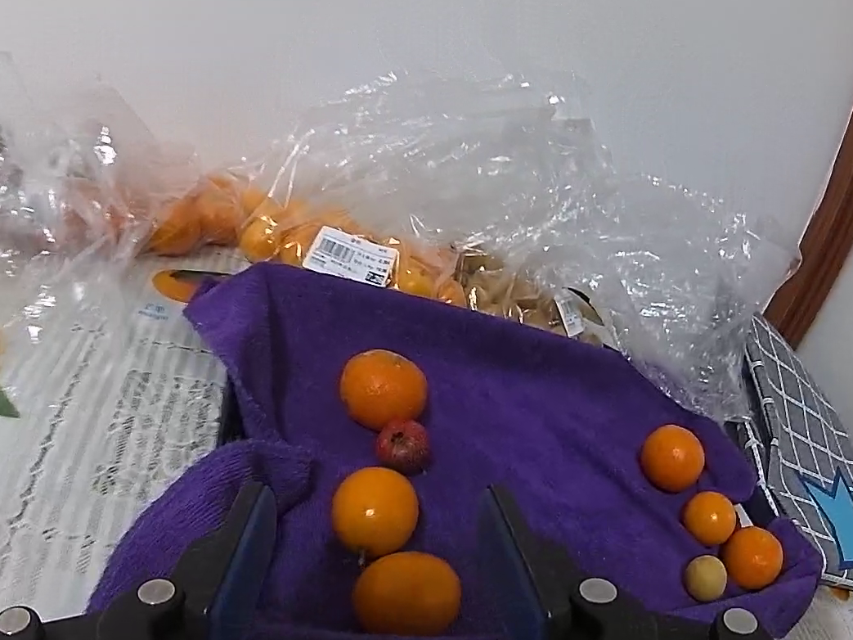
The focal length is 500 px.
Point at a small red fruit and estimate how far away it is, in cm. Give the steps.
Location: (405, 442)
Endpoints: (375, 447), (428, 447)
Apparent size = 428 - 375 = 53 px
Actual size ≈ 2.3 cm
Distance = focal length * actual size / apparent size = 500 * 2.3 / 53 = 21.7 cm
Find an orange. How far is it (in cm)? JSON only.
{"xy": [409, 593], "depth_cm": 14.5}
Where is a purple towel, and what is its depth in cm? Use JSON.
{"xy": [536, 412], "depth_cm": 30.0}
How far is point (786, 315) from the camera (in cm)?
55.9
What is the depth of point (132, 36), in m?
0.32
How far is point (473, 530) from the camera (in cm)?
20.8
